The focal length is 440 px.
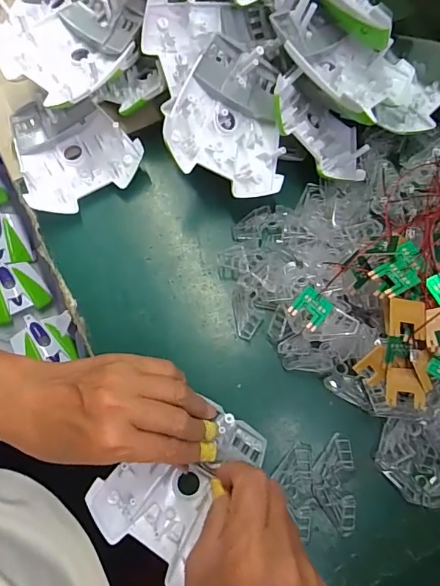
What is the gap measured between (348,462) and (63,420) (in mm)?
204

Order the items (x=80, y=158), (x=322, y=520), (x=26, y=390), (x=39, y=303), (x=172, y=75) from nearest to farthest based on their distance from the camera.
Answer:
1. (x=26, y=390)
2. (x=322, y=520)
3. (x=172, y=75)
4. (x=80, y=158)
5. (x=39, y=303)

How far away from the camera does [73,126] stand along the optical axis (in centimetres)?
38.6

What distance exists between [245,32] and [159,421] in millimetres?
319

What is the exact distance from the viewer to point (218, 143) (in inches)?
13.79

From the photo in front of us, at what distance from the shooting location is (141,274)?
0.37 meters

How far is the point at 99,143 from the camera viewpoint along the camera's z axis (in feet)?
1.29

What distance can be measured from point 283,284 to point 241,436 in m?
0.12

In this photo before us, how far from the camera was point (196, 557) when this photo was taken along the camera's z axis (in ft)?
0.84

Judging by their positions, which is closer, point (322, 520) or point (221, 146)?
point (322, 520)

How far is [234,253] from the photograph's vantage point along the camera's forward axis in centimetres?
35.5

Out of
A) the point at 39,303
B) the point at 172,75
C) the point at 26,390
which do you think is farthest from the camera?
the point at 39,303

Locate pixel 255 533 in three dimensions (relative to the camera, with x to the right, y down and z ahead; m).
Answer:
(0.019, 0.125, 0.228)

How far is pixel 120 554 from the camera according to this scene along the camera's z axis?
520mm

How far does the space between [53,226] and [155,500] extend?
23.4cm

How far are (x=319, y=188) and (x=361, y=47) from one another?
11.8 cm

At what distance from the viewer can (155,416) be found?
26.8cm

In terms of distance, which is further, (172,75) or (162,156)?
(162,156)

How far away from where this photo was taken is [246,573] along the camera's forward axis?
0.709 feet

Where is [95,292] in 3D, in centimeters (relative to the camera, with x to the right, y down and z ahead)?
(-10.2, 0.0, 36.1)

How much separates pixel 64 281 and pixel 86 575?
25.2 centimetres

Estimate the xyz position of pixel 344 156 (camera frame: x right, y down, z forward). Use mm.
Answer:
(104, -114, 369)

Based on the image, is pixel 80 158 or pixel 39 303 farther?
pixel 39 303
